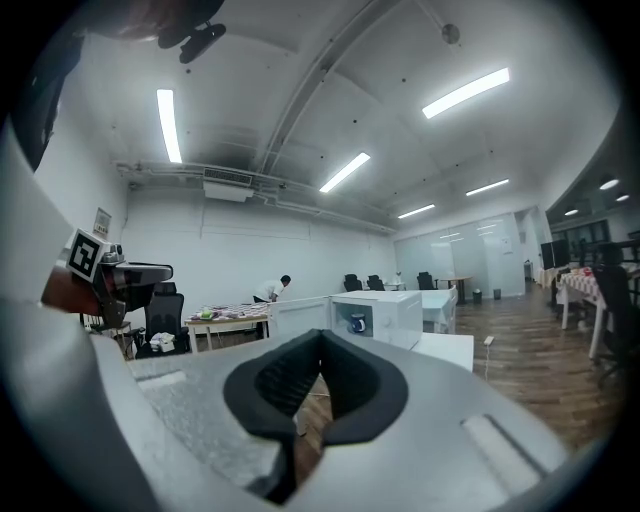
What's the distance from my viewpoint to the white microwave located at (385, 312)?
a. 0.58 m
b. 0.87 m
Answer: a
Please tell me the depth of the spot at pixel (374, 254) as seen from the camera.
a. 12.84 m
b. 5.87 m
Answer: b
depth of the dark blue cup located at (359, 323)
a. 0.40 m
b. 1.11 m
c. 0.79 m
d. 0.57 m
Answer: c
